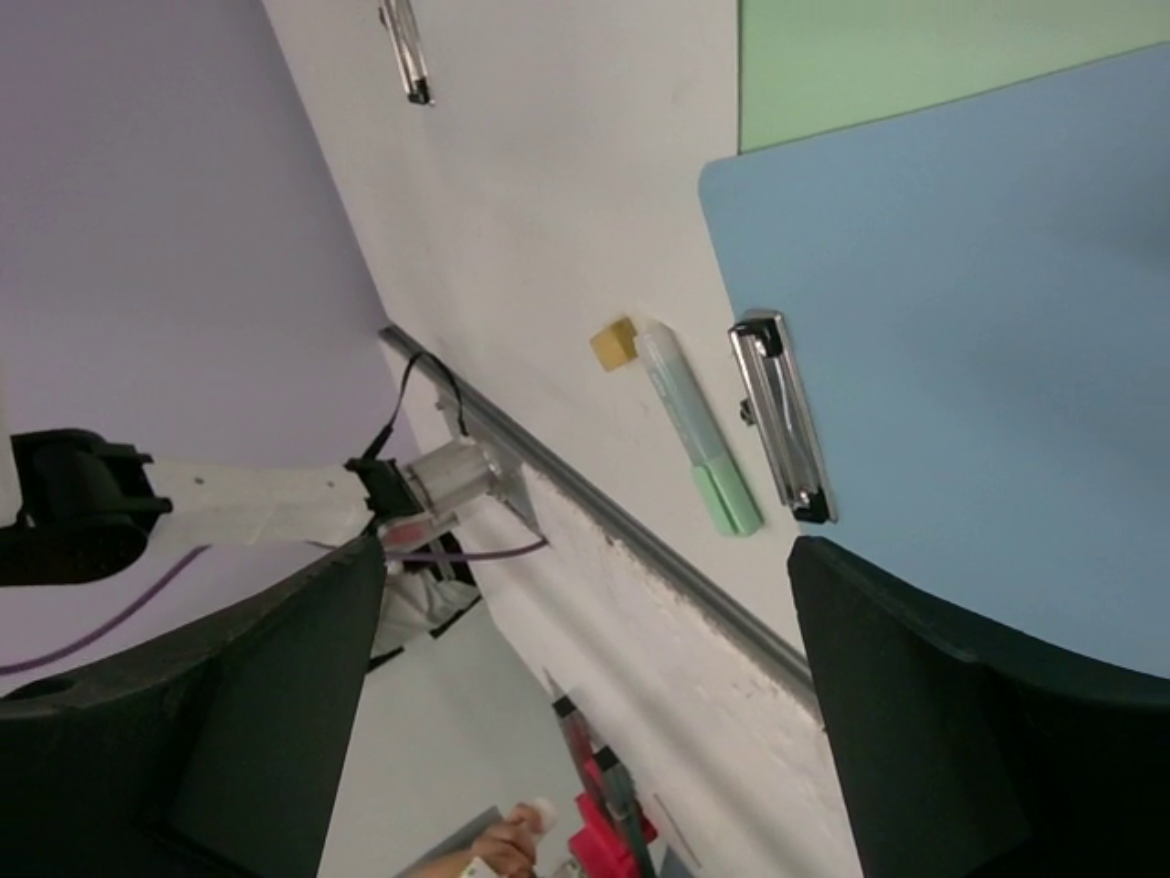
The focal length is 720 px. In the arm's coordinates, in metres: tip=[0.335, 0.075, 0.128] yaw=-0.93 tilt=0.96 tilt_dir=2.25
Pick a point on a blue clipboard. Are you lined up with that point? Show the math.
Blue clipboard: at (969, 311)
Going straight down, the gripper lands at: (997, 302)
Offset right in the picture ≈ -0.005 m
Offset up in the picture ≈ -0.007 m
Picture right, in the arm's axes = (cos(yaw), sin(yaw)) = (cos(-0.93), sin(-0.93)) = (0.598, -0.802)
Picture up, in the arm's axes = (-sin(yaw), cos(yaw)) = (0.802, 0.598)
Move = offset right * picture right + offset up * picture up = -0.005 * (0.598, -0.802) + (-0.007) * (0.802, 0.598) = (-0.009, 0.000) m
Target = tip + move = (0.335, 0.075) + (-0.009, 0.000) = (0.326, 0.075) m
Length of the move = sqrt((-0.009)^2 + 0.000^2) = 0.009 m
Lined up (within 0.02 m)? 0.009 < 0.02, so yes
